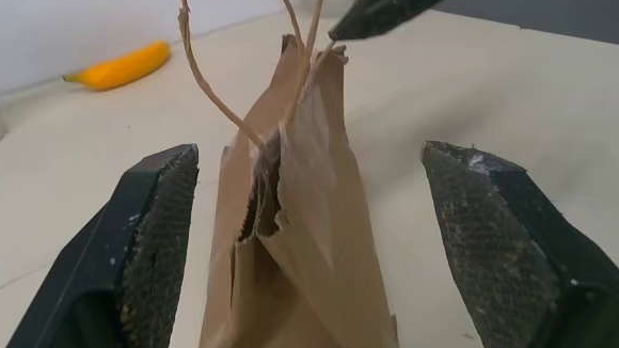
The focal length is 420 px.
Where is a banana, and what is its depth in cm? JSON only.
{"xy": [126, 68], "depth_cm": 60.1}
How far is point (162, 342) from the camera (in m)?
0.075
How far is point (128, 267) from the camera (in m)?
0.062
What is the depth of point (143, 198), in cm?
7.3
